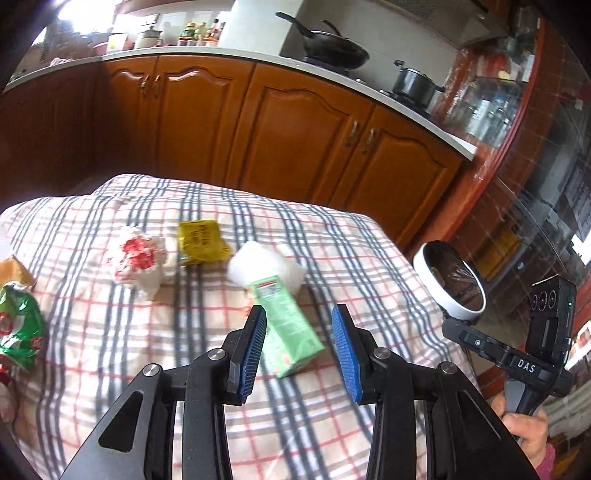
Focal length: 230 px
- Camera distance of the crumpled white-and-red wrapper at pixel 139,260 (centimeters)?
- 18.6 centimetres
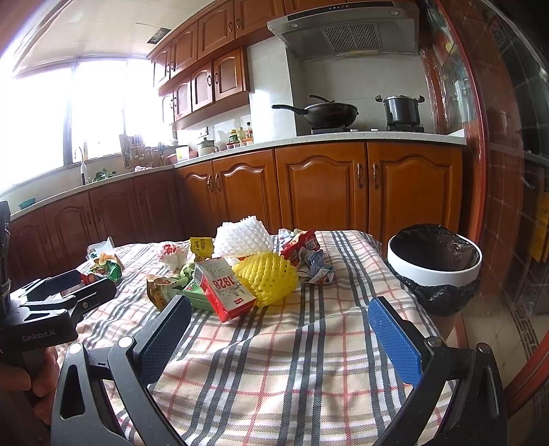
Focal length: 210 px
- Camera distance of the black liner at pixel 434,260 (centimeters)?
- 37.3 centimetres
